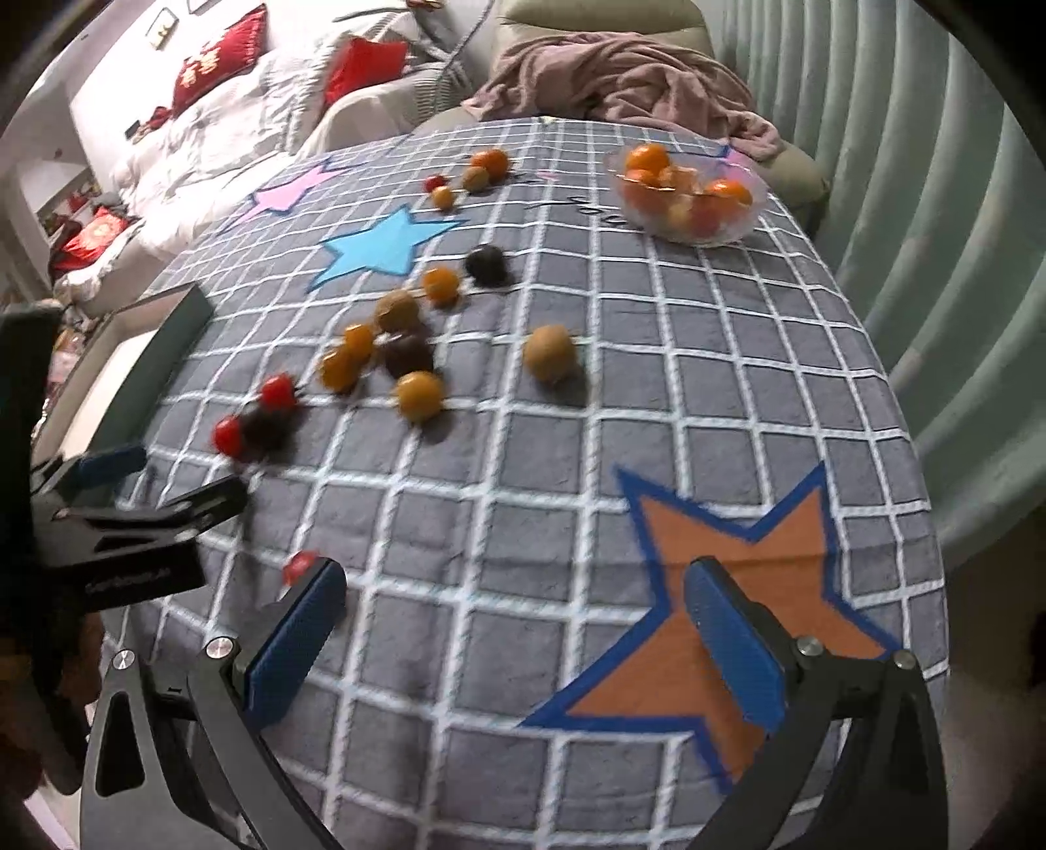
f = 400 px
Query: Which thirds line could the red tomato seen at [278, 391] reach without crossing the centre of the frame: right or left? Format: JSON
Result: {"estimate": "left"}
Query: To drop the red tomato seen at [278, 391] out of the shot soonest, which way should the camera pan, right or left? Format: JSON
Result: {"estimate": "right"}
